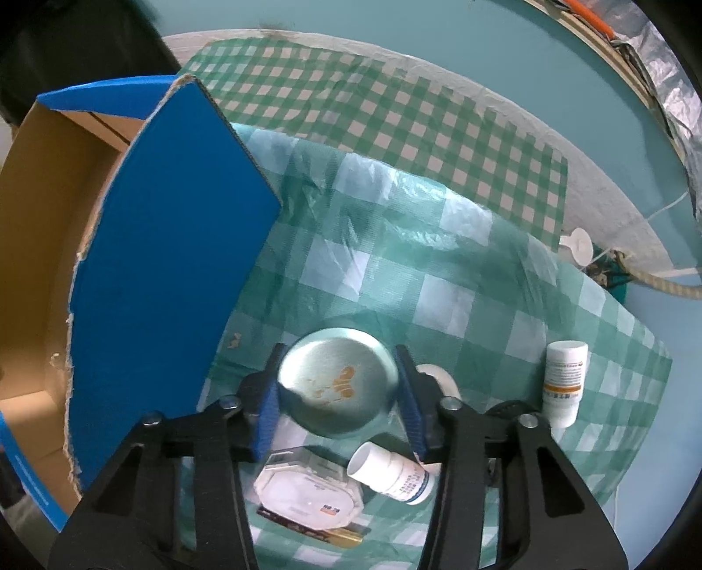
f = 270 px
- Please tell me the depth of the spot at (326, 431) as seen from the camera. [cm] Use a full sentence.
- The spot at (326, 431) sits 9.2 cm from the camera.
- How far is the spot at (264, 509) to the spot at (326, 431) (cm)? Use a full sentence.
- The distance of the spot at (264, 509) from the spot at (326, 431) is about 11.6 cm.
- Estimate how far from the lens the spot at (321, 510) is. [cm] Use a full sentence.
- Relative to the camera, the spot at (321, 510) sits at a depth of 12.4 cm.
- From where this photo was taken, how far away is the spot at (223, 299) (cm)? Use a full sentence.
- The spot at (223, 299) is at a depth of 13.4 cm.
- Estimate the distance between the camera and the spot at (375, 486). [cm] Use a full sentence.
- Measured from the camera, the spot at (375, 486) is 12.1 cm away.
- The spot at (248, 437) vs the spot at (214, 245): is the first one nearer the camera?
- yes
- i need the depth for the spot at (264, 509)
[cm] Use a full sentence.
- In this image, the depth of the spot at (264, 509) is roughly 13.2 cm.
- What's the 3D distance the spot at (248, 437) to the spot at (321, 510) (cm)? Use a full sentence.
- Measured point to point, the spot at (248, 437) and the spot at (321, 510) are 11.3 cm apart.
